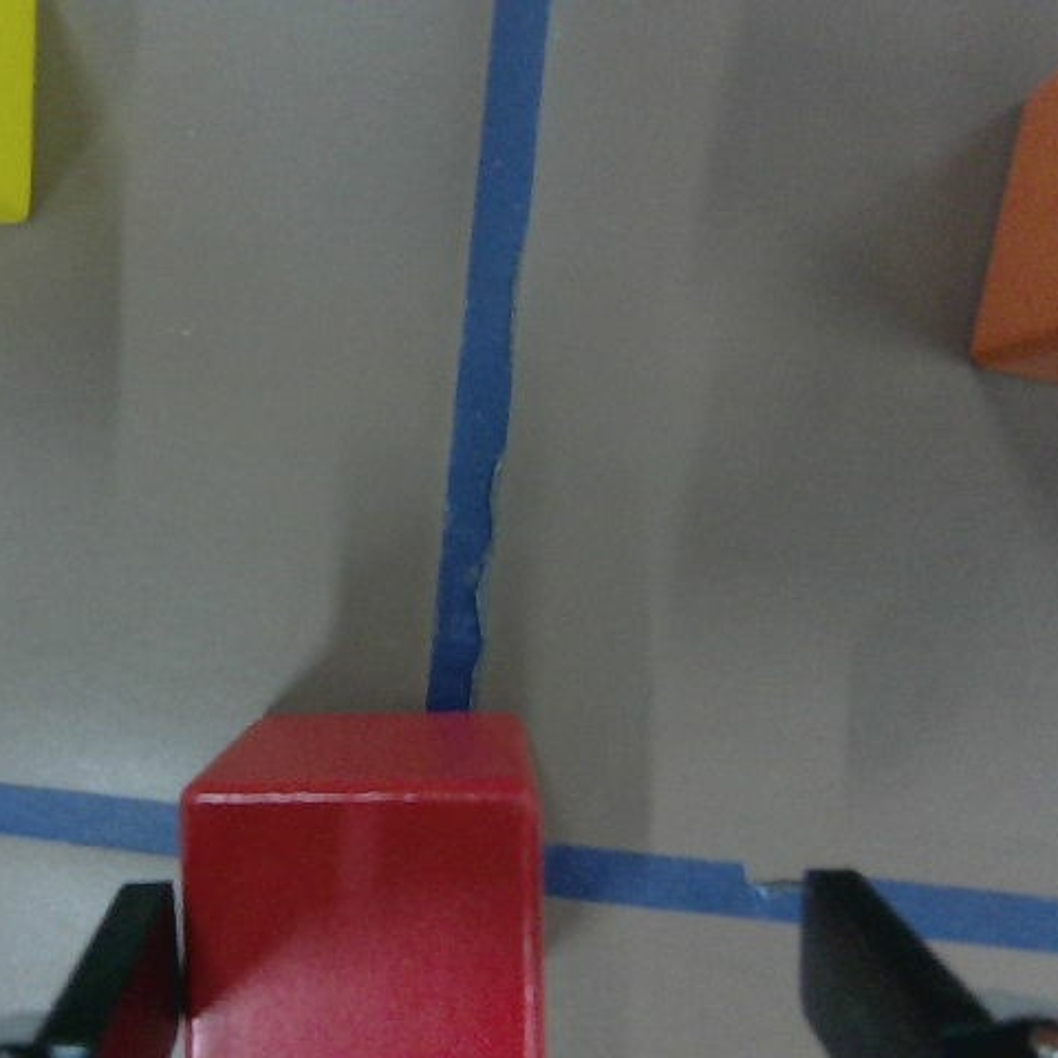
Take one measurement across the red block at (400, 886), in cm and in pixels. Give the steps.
Actual size ≈ 4.8 cm
Edge pixels: (186, 886), (541, 886)
Size in pixels = 541 - 186 = 355 px
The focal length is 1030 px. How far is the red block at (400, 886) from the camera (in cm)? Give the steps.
Distance = focal length · actual size / size in pixels = 1030 · 4.8 / 355 = 13.9 cm
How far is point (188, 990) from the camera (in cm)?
14.0
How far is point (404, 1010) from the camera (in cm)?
13.8
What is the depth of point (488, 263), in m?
0.183
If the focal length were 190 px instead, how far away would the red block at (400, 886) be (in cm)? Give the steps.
Distance = focal length · actual size / size in pixels = 190 · 4.8 / 355 = 2.6 cm
